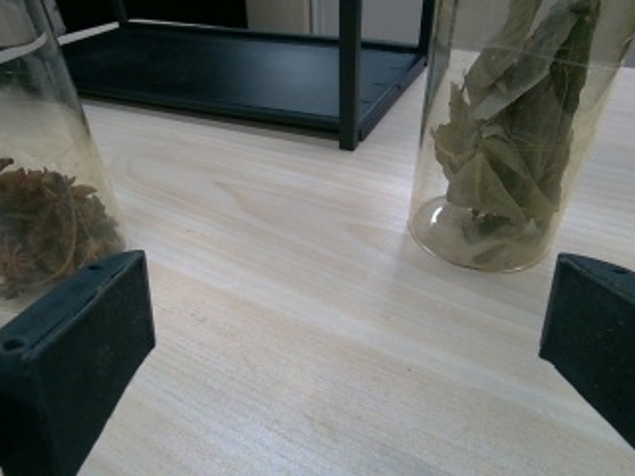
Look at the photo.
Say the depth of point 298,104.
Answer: 326 millimetres
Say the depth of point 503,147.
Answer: 157 millimetres
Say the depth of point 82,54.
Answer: 452 millimetres
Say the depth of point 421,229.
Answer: 200 millimetres
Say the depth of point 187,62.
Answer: 417 millimetres
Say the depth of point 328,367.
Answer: 152 millimetres
